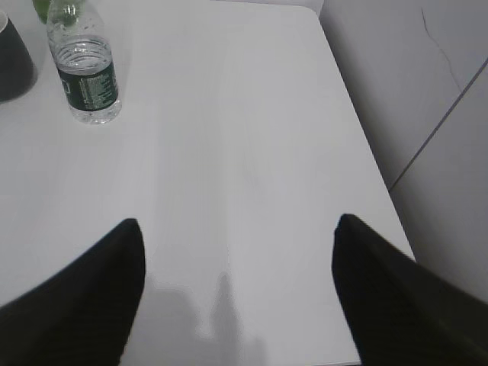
Operator: If I'm looking through this camera, how far away is the bottle near x=78, y=43?
A: 36.6 centimetres B: 16.7 centimetres
Robot: A: 36.6 centimetres
Operator: Would the gripper have to move left or right to meet the bottle near x=78, y=43?
A: right B: left
Robot: B: left
Operator: Does pointing the jaws straight at the bottle near x=78, y=43 require an upward or a downward shift in the gripper camera image?
A: up B: down
Robot: A: up
